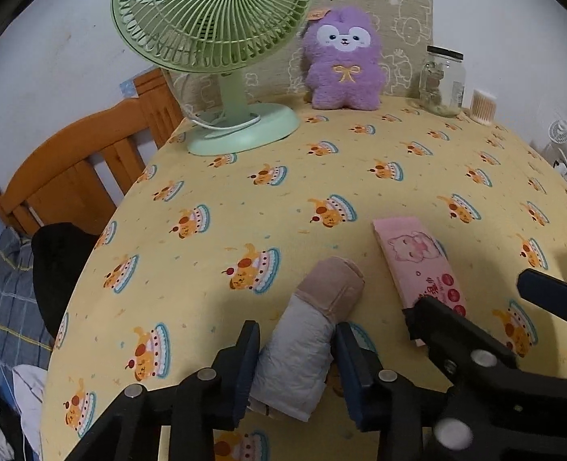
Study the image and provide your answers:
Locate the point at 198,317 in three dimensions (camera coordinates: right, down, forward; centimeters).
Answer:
(-5.2, 5.2, 14.0)

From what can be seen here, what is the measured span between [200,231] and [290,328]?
0.405ft

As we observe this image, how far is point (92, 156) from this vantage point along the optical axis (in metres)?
0.498

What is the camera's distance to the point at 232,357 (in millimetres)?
85

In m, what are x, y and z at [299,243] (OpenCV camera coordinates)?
(0.011, 0.009, 0.173)

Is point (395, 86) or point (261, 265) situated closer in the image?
point (261, 265)

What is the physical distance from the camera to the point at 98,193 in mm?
570

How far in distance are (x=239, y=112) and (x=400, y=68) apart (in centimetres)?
37.5

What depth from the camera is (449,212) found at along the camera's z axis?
179mm

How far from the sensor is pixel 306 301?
0.121m

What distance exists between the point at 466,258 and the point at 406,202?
0.230 ft

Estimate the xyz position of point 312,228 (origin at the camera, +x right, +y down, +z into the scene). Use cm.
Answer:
(2.1, -0.1, 18.3)

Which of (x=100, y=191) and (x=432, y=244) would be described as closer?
(x=432, y=244)

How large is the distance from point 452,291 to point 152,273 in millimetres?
207

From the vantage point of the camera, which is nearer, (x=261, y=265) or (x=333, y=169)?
(x=261, y=265)

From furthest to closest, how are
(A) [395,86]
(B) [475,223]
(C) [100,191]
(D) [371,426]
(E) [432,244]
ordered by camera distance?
(C) [100,191] → (A) [395,86] → (B) [475,223] → (E) [432,244] → (D) [371,426]

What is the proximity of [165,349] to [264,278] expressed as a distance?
0.255 ft

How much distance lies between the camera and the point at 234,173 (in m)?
0.261

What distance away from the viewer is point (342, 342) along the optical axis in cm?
9.5

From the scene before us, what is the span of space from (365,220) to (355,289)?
0.070 metres

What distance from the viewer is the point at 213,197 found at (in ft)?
0.759

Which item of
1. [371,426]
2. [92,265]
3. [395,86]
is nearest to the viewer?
[371,426]

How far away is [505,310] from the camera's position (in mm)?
108
